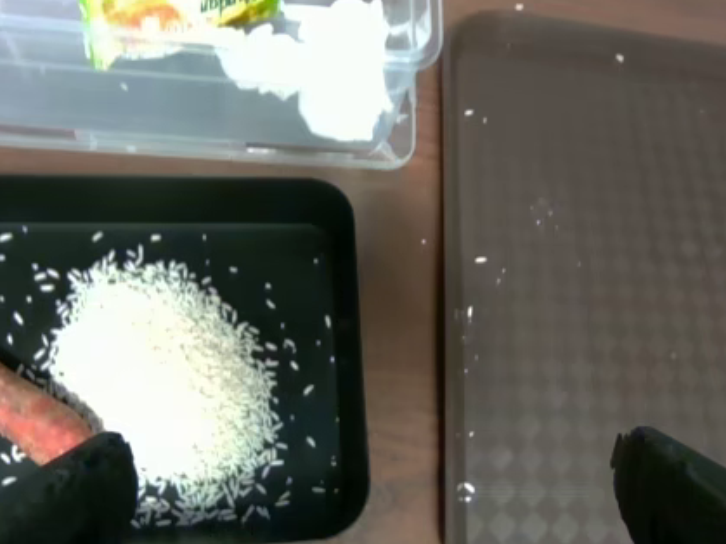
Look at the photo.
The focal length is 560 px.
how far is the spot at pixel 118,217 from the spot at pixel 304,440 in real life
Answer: approx. 17.0cm
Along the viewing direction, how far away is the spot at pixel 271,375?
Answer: approx. 31.3cm
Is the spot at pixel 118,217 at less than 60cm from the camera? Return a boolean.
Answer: true
